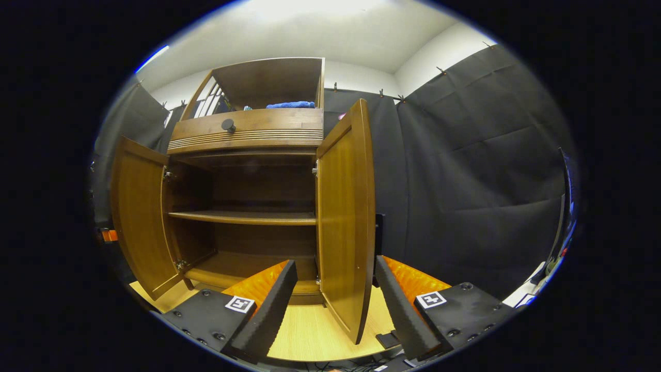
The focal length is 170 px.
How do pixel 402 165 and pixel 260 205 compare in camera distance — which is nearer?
pixel 260 205

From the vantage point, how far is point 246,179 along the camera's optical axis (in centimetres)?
77.3

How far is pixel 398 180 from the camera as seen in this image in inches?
42.92

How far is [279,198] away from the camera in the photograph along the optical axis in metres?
0.78

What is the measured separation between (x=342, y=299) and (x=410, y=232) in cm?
92.2

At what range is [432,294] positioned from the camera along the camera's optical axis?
0.06 meters

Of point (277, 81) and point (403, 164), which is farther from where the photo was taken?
point (403, 164)

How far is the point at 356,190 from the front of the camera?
227 mm

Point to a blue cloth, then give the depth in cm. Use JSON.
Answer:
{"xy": [292, 105], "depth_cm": 49.6}

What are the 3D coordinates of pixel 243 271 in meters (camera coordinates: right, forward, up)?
(-0.396, 0.579, -0.417)

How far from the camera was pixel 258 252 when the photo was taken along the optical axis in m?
0.76

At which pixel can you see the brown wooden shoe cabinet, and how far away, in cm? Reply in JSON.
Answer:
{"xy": [248, 134], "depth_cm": 42.2}

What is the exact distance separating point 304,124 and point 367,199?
378mm

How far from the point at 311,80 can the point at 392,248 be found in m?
1.29

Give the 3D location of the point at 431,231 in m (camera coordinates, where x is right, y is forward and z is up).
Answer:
(0.614, 0.853, -0.290)

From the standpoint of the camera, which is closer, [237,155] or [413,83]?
[237,155]

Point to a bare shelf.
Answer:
(242, 217)

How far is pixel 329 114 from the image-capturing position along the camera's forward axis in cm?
106.5

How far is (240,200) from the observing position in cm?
76.2

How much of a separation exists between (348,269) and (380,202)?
87.7cm

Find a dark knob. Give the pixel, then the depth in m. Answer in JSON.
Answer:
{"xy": [228, 125], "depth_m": 0.375}
